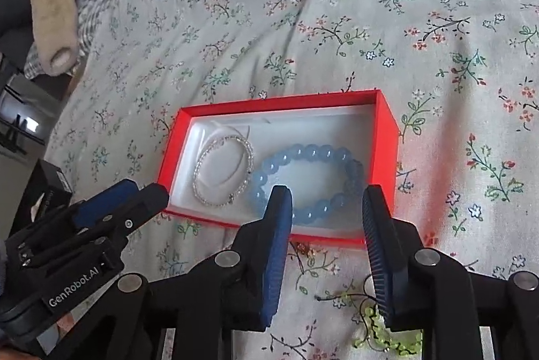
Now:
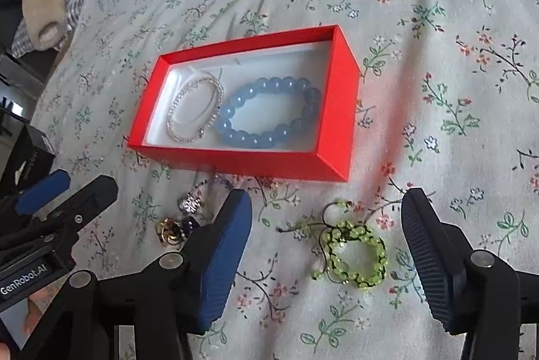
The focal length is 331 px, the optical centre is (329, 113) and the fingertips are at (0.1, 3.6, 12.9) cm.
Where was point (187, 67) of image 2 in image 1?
[210, 122]
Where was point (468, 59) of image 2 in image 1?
[511, 116]
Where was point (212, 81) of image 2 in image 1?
[239, 139]
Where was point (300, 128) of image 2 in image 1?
[342, 205]
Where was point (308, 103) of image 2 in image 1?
[350, 177]
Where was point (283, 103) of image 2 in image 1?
[322, 175]
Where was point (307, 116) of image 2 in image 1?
[349, 191]
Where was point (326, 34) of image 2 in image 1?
[367, 98]
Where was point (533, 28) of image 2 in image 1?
out of view
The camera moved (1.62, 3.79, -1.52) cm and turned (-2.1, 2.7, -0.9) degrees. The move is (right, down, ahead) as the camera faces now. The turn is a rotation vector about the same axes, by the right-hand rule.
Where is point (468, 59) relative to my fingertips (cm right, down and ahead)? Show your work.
Match in image 1: (511, 116)
Lens distortion: too large to triangulate
Depth ≈ 23.9 cm
Right of the camera ≈ 10.8 cm
Down from the camera ≈ -4.2 cm
Offset = (right, down, depth) - fingertips = (10.8, -4.2, 23.9) - (0.1, 3.6, 12.9) = (10.7, -7.8, 11.0) cm
Between the fingers? no
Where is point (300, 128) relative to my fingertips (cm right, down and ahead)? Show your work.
Match in image 1: (342, 205)
Lens distortion: small
With the camera's turn undone = (342, 205) rotated by (2.1, -2.7, 0.9) degrees = (325, 192)
Shift in y = 192 - 128 = 64 px
Pixels from centre = 192 - 113 = 79 px
Depth = (focal length · move down - pixels from centre · move ahead) / shift = (331 · 3.79 - 79 · (-1.52)) / 64 = (1254.49 - (-120.08)) / 64 = 1374.57 / 64 = 21.5 cm
Right of the camera = (x - centre x) · depth / focal length = (300 - 329) · 21.5 / 331 = -1.9 cm
Down from the camera = (y - centre y) · depth / focal length = (128 - 113) · 21.5 / 331 = 1.0 cm
Offset = (right, down, depth) - fingertips = (-1.9, 1.0, 21.5) - (0.1, 3.6, 12.9) = (-2.0, -2.6, 8.6) cm
Between the fingers? no
